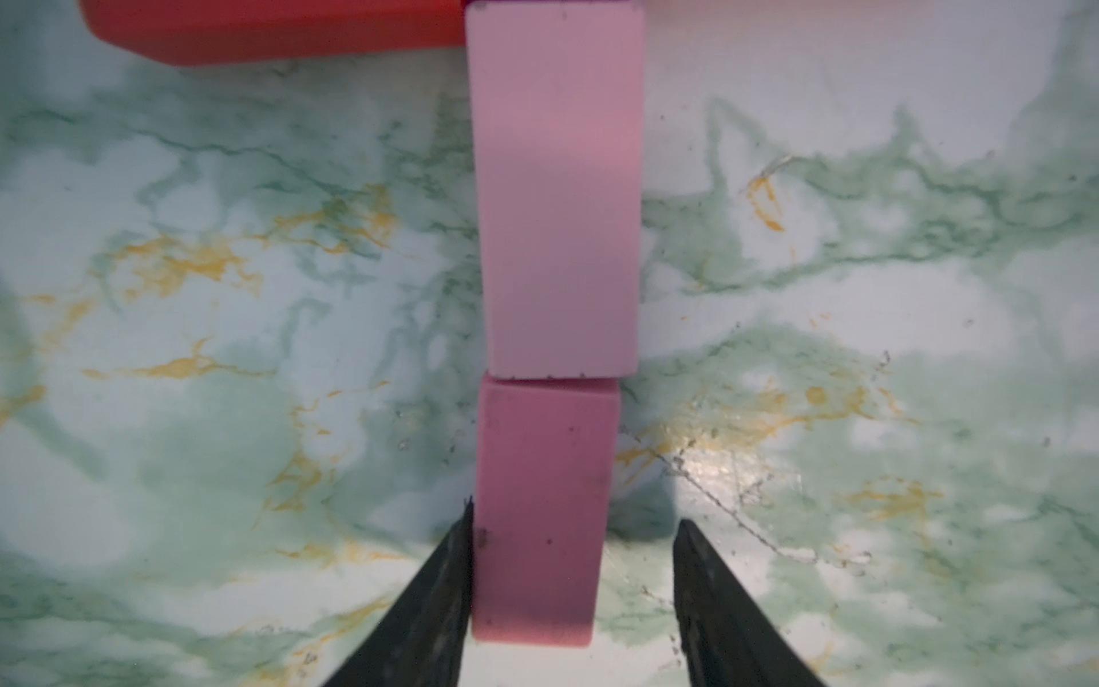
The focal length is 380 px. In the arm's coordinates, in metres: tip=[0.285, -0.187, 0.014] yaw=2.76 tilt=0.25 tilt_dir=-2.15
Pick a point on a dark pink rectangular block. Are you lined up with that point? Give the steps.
Dark pink rectangular block: pixel (545, 510)
Going straight down, the gripper lands at: (568, 540)
Offset right in the picture ≈ -0.005 m
Offset up in the picture ≈ 0.017 m
Picture right, in the arm's axes = (cos(yaw), sin(yaw)) = (cos(2.76), sin(2.76)) = (-0.928, 0.372)
Picture up, in the arm's axes = (-sin(yaw), cos(yaw)) = (-0.372, -0.928)
Move = offset right × picture right + offset up × picture up = -0.005 × (-0.928, 0.372) + 0.017 × (-0.372, -0.928) = (-0.002, -0.018) m
New position = tip + move = (0.285, -0.187) + (-0.002, -0.018) = (0.283, -0.205) m
Distance to move = √((-0.002)² + (-0.018)²) = 0.018 m
Lined up (within 0.02 m)? 0.018 < 0.02, so yes
